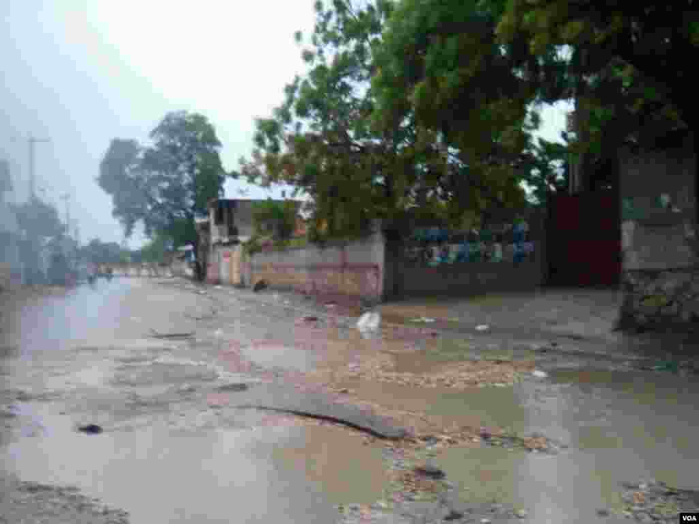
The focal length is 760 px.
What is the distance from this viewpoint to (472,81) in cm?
1153

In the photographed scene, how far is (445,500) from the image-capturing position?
4524 mm

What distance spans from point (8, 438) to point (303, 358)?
5.17 metres

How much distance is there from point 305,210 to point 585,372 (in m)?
14.9

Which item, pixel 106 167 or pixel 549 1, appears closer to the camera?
pixel 549 1

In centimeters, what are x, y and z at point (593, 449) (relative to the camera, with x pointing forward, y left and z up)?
(577, -185, -142)

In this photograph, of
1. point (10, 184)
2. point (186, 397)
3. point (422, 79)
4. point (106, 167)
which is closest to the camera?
point (186, 397)

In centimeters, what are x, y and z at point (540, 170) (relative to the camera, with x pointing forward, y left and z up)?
(2233, -562, 269)

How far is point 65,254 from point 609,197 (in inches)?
1491

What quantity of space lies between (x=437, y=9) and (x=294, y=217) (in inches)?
569

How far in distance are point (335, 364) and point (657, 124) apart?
6.05 metres

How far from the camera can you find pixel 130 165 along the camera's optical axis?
6102 centimetres

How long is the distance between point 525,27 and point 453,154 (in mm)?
8966

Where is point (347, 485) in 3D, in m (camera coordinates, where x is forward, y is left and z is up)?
(4.77, 0.01, -1.40)

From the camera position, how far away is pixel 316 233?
23.8 metres

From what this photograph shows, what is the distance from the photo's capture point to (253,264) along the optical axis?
135ft

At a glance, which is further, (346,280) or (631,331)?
(346,280)

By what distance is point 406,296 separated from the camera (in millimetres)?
21063

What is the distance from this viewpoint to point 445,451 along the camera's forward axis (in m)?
5.59

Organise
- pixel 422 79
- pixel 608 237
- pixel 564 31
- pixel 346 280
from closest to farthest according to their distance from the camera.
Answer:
pixel 564 31
pixel 422 79
pixel 608 237
pixel 346 280

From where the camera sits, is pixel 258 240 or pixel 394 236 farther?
pixel 258 240

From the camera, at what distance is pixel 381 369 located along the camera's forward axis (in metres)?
9.60

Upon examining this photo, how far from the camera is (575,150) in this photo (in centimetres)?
1153
